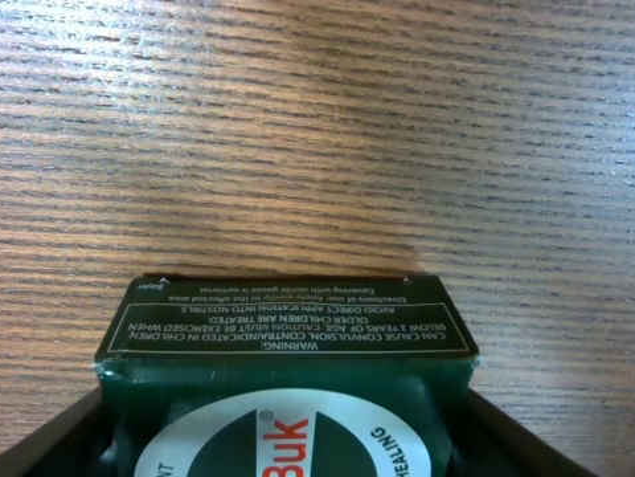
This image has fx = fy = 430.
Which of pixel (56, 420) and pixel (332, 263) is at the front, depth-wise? pixel (56, 420)
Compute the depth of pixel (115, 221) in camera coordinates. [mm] 84
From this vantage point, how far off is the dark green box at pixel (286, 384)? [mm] 68
